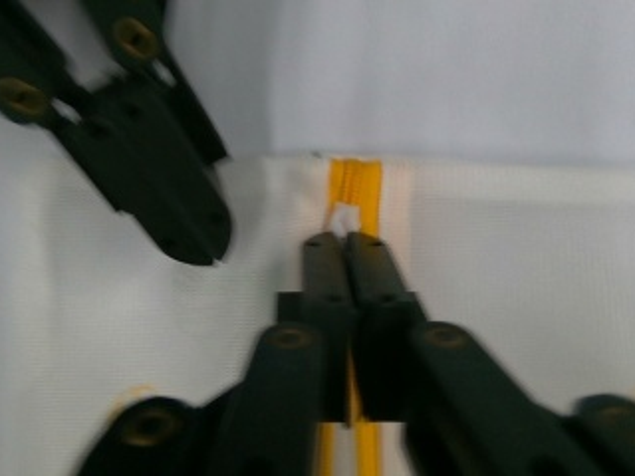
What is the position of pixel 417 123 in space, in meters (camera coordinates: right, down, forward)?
(0.027, -0.031, 0.117)

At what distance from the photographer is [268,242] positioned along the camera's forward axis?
0.115 meters

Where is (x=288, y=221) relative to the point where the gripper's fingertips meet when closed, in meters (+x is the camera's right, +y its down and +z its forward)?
(-0.013, -0.011, 0.002)

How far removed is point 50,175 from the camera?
0.111m

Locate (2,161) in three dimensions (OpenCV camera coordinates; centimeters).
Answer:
(-8.3, -2.0, 11.1)

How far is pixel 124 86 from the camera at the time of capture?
0.074 metres

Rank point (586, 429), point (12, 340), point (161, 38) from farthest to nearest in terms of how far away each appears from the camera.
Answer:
point (12, 340), point (161, 38), point (586, 429)

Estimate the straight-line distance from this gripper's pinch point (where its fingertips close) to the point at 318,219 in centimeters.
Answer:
1.3

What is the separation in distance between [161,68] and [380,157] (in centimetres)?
6.0

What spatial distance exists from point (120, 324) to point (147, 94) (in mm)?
67

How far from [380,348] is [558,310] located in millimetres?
75

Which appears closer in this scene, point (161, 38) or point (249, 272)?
point (161, 38)

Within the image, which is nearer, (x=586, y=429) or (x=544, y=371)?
(x=586, y=429)

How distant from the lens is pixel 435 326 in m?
0.065

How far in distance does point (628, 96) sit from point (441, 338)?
10.4 cm

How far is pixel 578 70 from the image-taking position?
0.119m

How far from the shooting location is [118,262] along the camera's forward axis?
11.3cm

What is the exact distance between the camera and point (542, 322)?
0.117 m

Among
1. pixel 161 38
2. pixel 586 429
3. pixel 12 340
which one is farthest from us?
pixel 12 340

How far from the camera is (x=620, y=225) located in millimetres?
117

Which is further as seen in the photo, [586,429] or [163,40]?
[163,40]

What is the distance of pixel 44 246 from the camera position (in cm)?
11.2

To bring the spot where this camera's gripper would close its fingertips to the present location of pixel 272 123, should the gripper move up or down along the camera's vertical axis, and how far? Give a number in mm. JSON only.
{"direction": "up", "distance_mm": 37}

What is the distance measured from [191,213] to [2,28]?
0.140ft

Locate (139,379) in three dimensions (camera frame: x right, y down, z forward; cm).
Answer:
(-4.7, 3.8, 11.3)

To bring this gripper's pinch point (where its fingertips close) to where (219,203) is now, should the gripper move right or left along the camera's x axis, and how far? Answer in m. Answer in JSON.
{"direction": "left", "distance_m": 0.026}

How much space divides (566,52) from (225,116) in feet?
0.310
